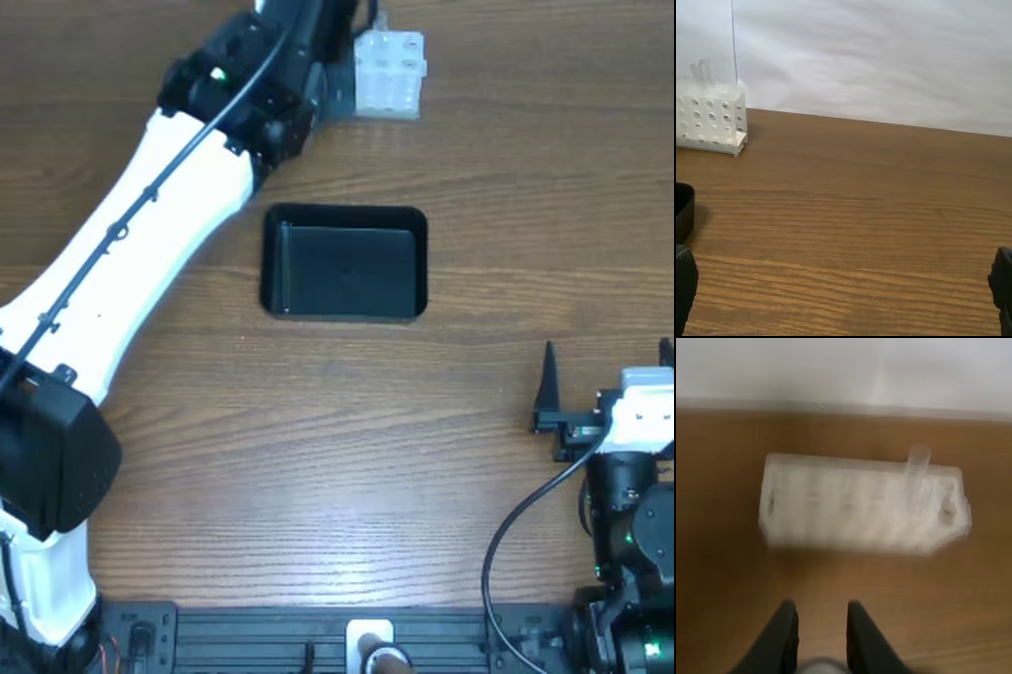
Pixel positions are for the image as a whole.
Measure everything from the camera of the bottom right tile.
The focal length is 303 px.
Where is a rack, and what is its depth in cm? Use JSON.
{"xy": [847, 515], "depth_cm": 26.1}
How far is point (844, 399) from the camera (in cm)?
40.3
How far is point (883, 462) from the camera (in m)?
0.376
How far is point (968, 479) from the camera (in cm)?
37.5
